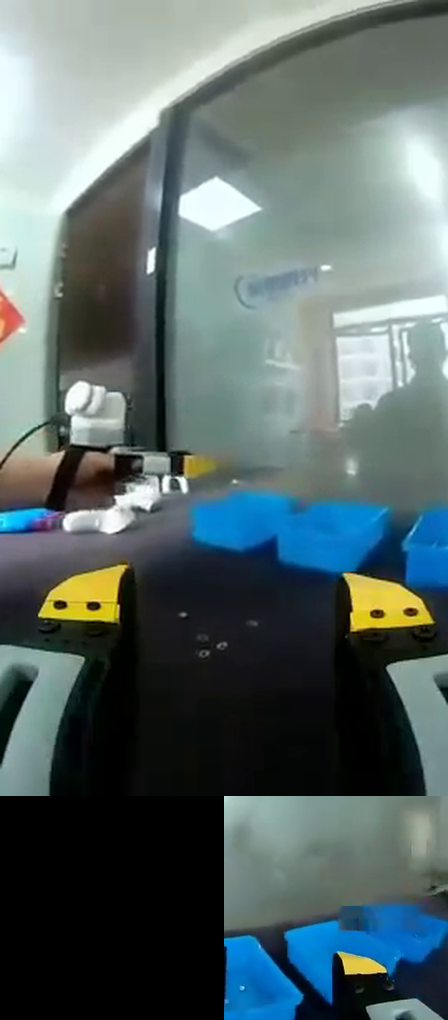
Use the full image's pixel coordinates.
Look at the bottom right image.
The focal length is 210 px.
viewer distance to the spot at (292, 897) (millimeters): 525
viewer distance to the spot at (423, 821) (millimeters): 843
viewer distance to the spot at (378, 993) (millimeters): 79
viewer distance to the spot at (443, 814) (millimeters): 989
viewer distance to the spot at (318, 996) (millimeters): 277
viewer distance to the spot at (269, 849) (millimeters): 444
